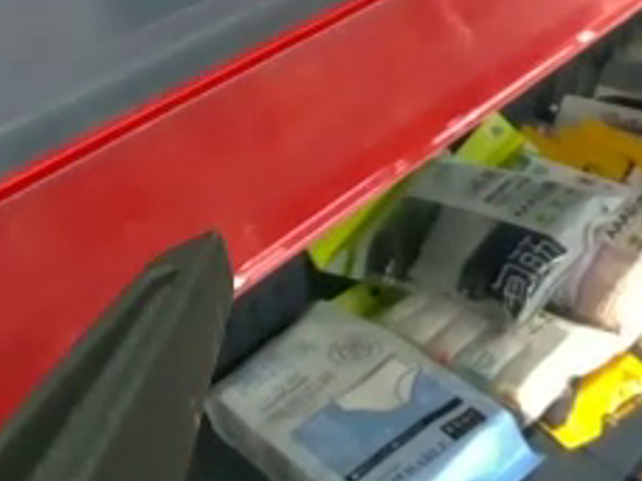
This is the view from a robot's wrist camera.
**Point (496, 201) vs point (190, 217): is the first one nearer the camera? (yes/no)**
no

**How far does the camera sit from point (173, 223)?**
Point (173, 223) has a depth from the camera of 18.6 centimeters.

**What is the depth value of point (342, 372)?**
The range from the camera to point (342, 372) is 62.7 centimeters.

**What's the depth to point (629, 353)?**
Point (629, 353) is at a depth of 64.0 centimeters.

**Point (54, 21) to point (190, 217), how far?**
The distance from point (54, 21) to point (190, 217) is 5.0 centimeters.

